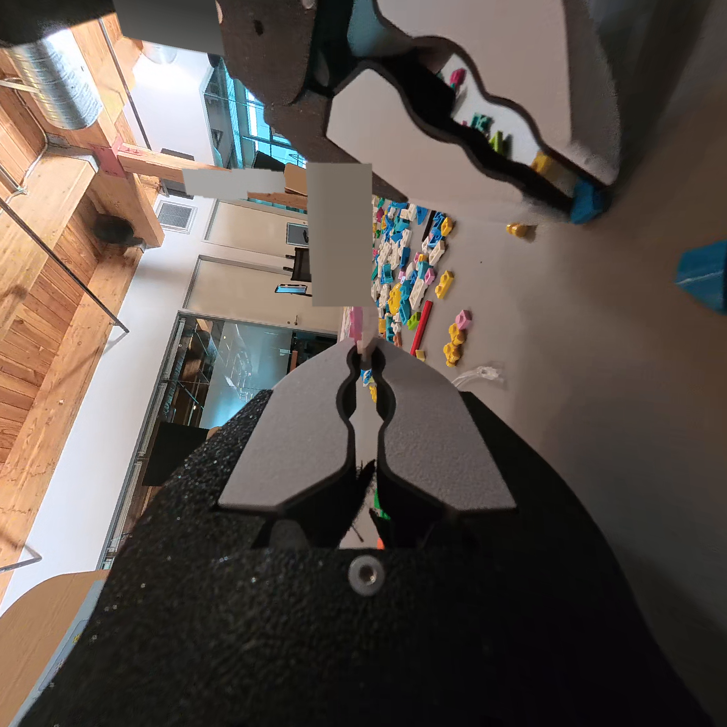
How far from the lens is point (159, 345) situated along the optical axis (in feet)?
12.613

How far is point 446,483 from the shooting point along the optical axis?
68 millimetres

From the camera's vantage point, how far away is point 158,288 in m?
4.095

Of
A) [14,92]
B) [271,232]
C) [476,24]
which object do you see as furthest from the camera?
[271,232]

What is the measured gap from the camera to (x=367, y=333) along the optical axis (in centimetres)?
11.3

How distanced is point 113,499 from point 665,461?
4.299 meters

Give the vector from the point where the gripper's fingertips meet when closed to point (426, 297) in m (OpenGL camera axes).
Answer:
(0.046, 0.039, -0.080)

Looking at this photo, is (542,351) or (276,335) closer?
(542,351)

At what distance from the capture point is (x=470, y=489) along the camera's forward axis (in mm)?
67

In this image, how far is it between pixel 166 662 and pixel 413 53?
0.174 m

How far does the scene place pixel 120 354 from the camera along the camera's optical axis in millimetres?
3680

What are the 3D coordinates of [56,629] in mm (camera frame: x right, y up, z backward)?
(-334, -290, -332)

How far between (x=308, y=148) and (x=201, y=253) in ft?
16.831

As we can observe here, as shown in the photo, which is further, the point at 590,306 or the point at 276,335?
the point at 276,335

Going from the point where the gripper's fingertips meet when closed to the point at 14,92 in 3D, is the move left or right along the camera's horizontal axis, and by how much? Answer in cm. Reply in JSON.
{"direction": "left", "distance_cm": 297.3}

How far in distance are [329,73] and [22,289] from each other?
370.4 centimetres

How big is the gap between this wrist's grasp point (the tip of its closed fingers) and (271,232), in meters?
5.436

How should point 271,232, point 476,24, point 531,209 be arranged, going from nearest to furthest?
point 476,24 < point 531,209 < point 271,232

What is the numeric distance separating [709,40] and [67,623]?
0.607m

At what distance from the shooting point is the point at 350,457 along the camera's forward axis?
0.243 ft

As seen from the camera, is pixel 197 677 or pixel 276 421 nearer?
pixel 197 677

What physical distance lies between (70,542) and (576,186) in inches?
173.96

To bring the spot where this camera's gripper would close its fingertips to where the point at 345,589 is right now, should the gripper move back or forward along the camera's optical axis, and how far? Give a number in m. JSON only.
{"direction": "back", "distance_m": 0.096}

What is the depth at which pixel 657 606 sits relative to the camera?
68 millimetres

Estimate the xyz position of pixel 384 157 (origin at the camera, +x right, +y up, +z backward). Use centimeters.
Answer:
(0.8, 7.5, -11.2)

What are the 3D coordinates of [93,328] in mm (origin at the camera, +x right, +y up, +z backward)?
(-3197, 414, -3609)

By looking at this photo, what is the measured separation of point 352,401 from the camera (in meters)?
0.106
